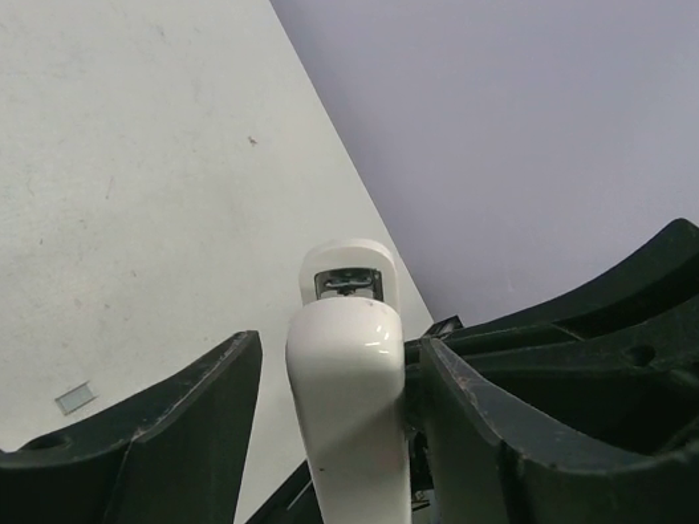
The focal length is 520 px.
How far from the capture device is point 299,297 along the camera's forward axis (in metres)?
0.563

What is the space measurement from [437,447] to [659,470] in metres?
0.080

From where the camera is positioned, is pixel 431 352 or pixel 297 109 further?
pixel 297 109

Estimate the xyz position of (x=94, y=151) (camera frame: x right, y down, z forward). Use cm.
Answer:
(-21.2, -9.1, 44.0)

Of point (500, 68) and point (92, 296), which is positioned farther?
point (500, 68)

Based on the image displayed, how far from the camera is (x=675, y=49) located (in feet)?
1.875

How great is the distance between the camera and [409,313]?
720mm

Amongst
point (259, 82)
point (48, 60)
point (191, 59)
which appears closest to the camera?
point (48, 60)

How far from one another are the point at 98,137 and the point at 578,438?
1.527 feet

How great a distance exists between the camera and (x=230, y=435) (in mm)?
114

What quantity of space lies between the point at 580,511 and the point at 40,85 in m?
0.493

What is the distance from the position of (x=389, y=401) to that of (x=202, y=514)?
49 mm

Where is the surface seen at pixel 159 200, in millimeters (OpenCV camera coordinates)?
(-170, -54, 471)

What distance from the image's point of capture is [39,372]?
34.4 centimetres

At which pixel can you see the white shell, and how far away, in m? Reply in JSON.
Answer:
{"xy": [349, 429], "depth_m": 0.127}

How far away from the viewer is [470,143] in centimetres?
70.8

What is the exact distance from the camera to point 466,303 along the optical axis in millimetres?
783

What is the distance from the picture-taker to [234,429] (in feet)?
0.386
